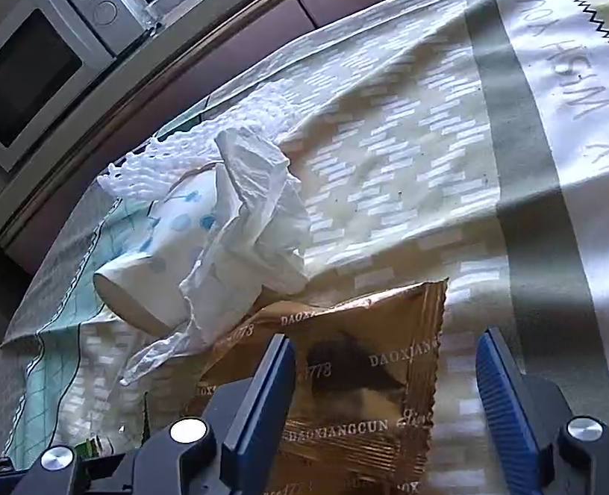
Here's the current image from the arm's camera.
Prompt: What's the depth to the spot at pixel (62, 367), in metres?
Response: around 0.285 metres

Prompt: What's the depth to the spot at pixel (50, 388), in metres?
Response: around 0.278 metres

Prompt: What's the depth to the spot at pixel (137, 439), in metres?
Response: around 0.188 metres

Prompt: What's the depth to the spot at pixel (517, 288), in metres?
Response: around 0.120 metres

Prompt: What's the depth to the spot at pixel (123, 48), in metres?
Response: around 0.803 metres

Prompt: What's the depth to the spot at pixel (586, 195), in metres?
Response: around 0.120 metres

